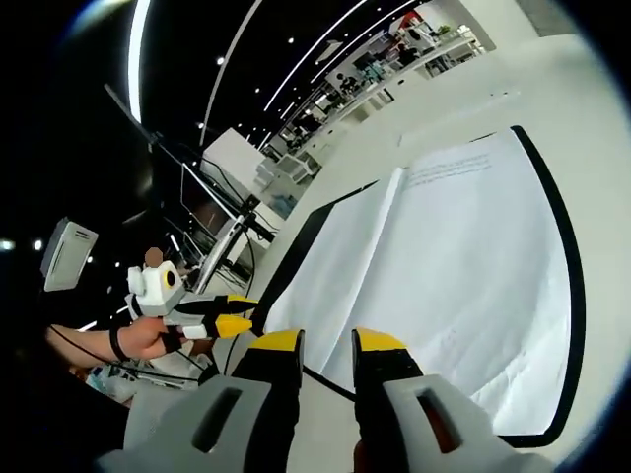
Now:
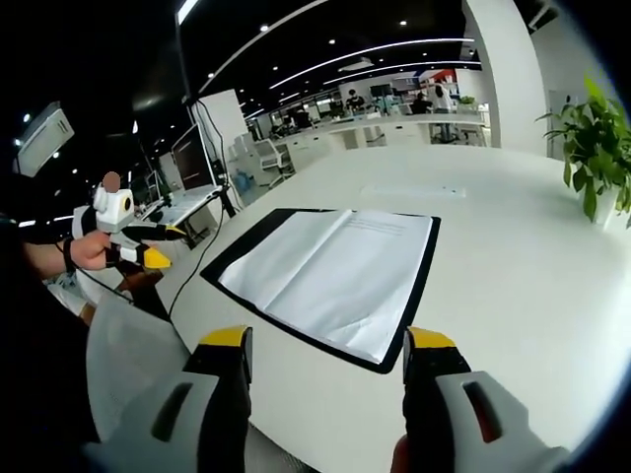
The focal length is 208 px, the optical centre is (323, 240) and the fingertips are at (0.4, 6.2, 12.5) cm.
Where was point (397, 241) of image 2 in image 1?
[491, 175]
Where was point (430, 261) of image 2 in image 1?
[554, 184]
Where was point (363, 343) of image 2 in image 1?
[520, 414]
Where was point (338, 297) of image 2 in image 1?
[447, 319]
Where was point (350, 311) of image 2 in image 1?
[479, 348]
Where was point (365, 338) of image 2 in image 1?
[522, 401]
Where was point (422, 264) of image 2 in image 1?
[548, 193]
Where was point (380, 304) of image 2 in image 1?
[534, 314]
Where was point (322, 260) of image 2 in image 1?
[392, 254]
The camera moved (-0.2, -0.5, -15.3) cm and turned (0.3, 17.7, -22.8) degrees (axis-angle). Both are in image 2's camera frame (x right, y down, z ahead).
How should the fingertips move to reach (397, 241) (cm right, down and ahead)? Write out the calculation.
Match in image 1: (491, 175)
Lens distortion: too large to triangulate
Depth: about 34.5 cm
Right of the camera: about 12.8 cm
Down from the camera: about 0.2 cm
From the fingertips = (right, down, depth) - fingertips = (12.8, 0.2, 34.5) - (0.4, 6.2, 12.5) = (12.4, -6.0, 22.0) cm
Between the fingers? no
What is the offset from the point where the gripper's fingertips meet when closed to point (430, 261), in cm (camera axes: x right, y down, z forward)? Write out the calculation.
Match in image 1: (554, 184)
Lens distortion: too large to triangulate
Depth: about 29.5 cm
Right of the camera: about 16.7 cm
Down from the camera: about 3.2 cm
From the fingertips = (right, down, depth) - fingertips = (16.7, 3.2, 29.5) - (0.4, 6.2, 12.5) = (16.3, -3.0, 17.0) cm
Between the fingers? no
